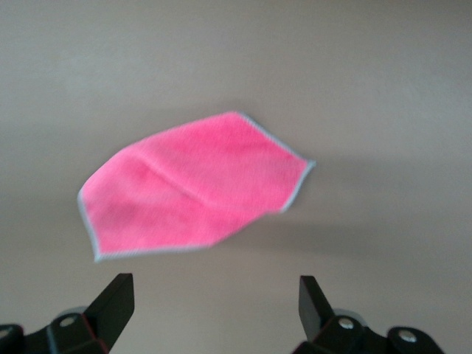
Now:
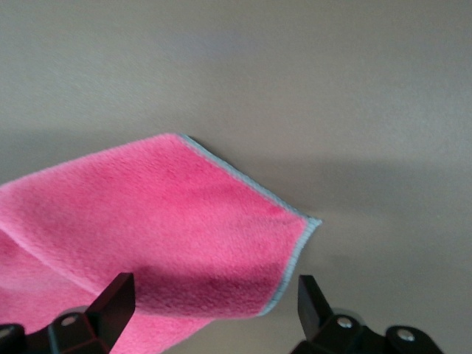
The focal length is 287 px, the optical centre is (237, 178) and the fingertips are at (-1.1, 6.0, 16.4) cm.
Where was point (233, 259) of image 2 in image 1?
[267, 181]
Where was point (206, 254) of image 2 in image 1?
[253, 178]
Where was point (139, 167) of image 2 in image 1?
[215, 130]
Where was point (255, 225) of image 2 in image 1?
[278, 163]
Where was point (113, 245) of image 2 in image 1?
[204, 172]
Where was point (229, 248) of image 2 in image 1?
[265, 175]
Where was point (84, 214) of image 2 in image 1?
[187, 155]
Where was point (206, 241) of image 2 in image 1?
[252, 171]
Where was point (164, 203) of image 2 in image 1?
[229, 151]
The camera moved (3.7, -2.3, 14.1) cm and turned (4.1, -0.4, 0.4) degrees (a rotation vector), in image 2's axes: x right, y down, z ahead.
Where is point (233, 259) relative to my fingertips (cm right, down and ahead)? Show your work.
In image 1: (267, 181)
Lens distortion: small
With the camera's turn undone = (267, 181) rotated by (-4.1, 0.4, -0.4) degrees = (269, 201)
Shift in y = 201 - 259 = -58 px
Pixels from centre = 201 - 178 = 23 px
Depth = (focal length * move down - pixels from centre * move ahead) / shift = (287 * (-2.3) - 23 * 14.1) / (-58) = (-660.1 - 324.3) / (-58) = -984.4 / (-58) = 17.0 cm
Right of the camera = (x - centre x) * depth / focal length = (233 - 237) * 17.0 / 287 = -0.2 cm
Down from the camera = (y - centre y) * depth / focal length = (259 - 178) * 17.0 / 287 = 4.8 cm
Offset = (right, down, depth) - fingertips = (-0.2, 4.8, 17.0) - (-1.1, 6.0, 16.4) = (0.9, -1.2, 0.6) cm
Would closing now pinch that exact spot? maybe
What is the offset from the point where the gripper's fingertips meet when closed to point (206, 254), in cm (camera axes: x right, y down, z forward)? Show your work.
In image 1: (253, 178)
Lens distortion: small
With the camera's turn undone = (253, 178) rotated by (-4.1, 0.4, -0.4) degrees = (255, 198)
Shift in y = 198 - 254 = -56 px
Pixels from centre = 198 - 178 = 20 px
Depth = (focal length * move down - pixels from centre * move ahead) / shift = (287 * (-2.3) - 20 * 14.1) / (-56) = (-660.1 - 282) / (-56) = -942.1 / (-56) = 16.8 cm
Right of the camera = (x - centre x) * depth / focal length = (206 - 237) * 16.8 / 287 = -1.8 cm
Down from the camera = (y - centre y) * depth / focal length = (254 - 178) * 16.8 / 287 = 4.4 cm
Offset = (right, down, depth) - fingertips = (-1.8, 4.4, 16.8) - (-1.1, 6.0, 16.4) = (-0.7, -1.6, 0.4) cm
Would closing now pinch that exact spot? maybe
